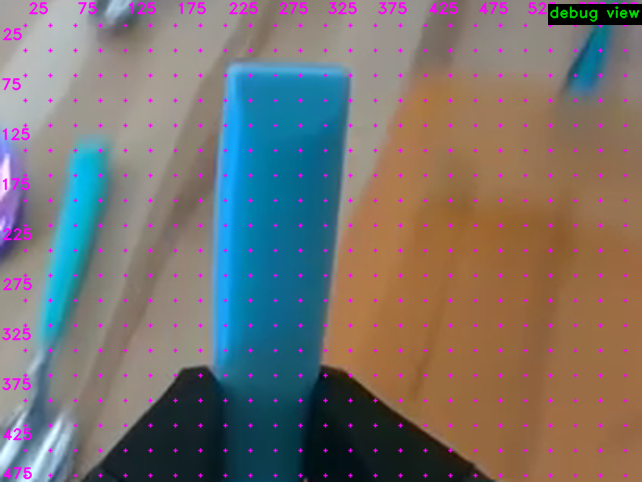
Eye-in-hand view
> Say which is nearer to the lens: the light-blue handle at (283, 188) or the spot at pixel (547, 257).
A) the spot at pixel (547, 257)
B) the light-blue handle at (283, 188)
B)
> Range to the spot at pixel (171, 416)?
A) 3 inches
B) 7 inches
A)
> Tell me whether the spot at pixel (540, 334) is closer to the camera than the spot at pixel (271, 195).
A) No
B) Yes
A)
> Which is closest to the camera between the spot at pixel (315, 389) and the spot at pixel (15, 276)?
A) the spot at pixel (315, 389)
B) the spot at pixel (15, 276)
A)
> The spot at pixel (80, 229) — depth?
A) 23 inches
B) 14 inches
B)
